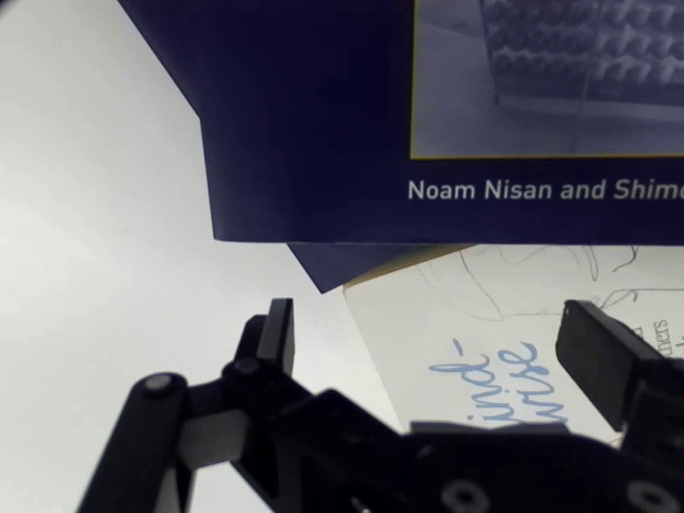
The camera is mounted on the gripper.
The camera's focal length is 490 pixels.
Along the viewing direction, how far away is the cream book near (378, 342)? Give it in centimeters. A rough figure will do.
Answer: 21 centimeters
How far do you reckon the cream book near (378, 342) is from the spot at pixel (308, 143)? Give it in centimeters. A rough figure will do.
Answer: 10 centimeters
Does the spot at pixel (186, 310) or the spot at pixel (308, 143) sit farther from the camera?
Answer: The spot at pixel (186, 310)
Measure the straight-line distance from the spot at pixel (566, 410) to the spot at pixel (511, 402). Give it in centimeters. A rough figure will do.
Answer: 2 centimeters
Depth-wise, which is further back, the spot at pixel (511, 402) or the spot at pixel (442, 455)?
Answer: The spot at pixel (511, 402)
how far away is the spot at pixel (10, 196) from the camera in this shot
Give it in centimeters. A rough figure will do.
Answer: 22 centimeters
